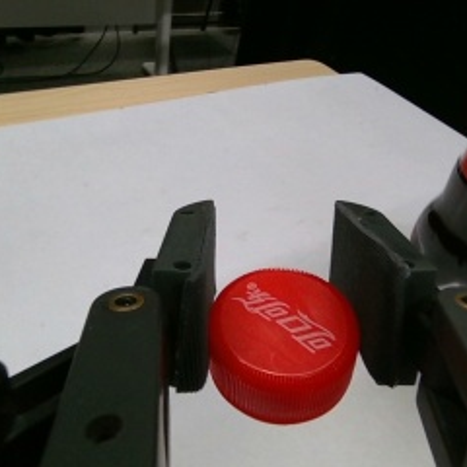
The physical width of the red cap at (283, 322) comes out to 2.8 cm.
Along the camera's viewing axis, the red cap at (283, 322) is 8.4 cm out.
